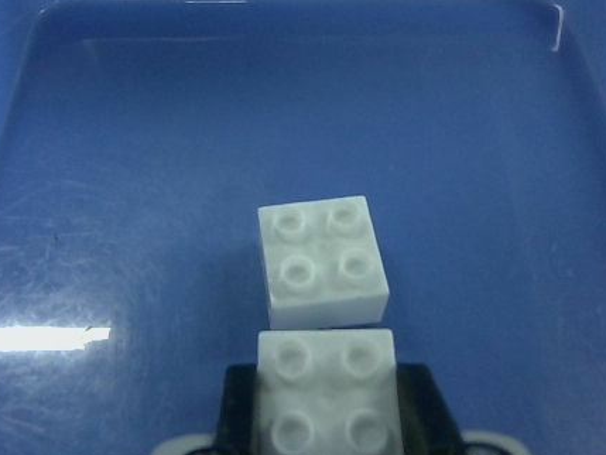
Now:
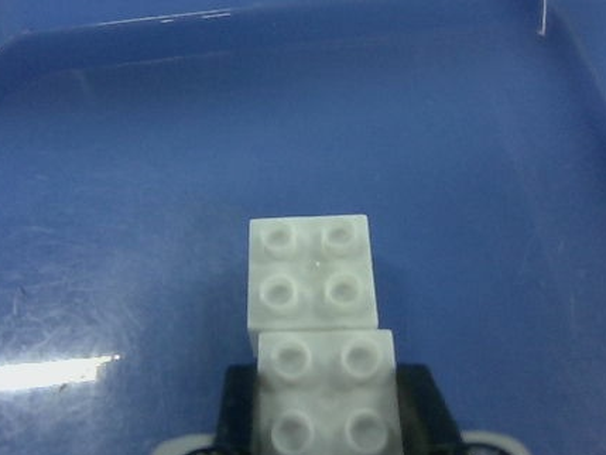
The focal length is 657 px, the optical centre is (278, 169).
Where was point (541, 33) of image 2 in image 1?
[555, 49]
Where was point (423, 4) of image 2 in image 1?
[446, 11]
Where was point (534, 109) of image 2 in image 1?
[541, 119]
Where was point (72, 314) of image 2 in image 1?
[101, 263]
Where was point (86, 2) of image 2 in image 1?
out of view
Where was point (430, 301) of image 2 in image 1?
[430, 283]
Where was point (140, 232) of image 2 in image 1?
[168, 195]
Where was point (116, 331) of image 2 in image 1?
[140, 282]
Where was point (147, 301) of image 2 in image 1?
[171, 258]
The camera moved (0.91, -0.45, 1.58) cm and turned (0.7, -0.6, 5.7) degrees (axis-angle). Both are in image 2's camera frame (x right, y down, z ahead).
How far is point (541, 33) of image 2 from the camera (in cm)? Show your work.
Same point in image 1: (555, 49)
Lens distortion: small
Corrected for the turn = (555, 49) rotated by (-0.7, 0.6, -5.7) degrees = (550, 29)
Shift in x = 550 - 541 = 9 px, too small to triangulate
Estimated depth ≈ 24.1 cm
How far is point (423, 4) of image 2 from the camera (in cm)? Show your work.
Same point in image 1: (446, 11)
Lens distortion: small
Corrected for the turn = (446, 11) rotated by (-0.7, 0.6, -5.7) degrees = (437, 3)
Shift in x = 437 - 423 = 14 px
Pixels from centre = 437 - 278 = 159 px
Depth = (focal length × move right - pixels from centre × move ahead) / shift = (657 × 0.91 - 159 × 1.58) / 14 = (597.87 - 251.22) / 14 = 346.65 / 14 = 24.8 cm
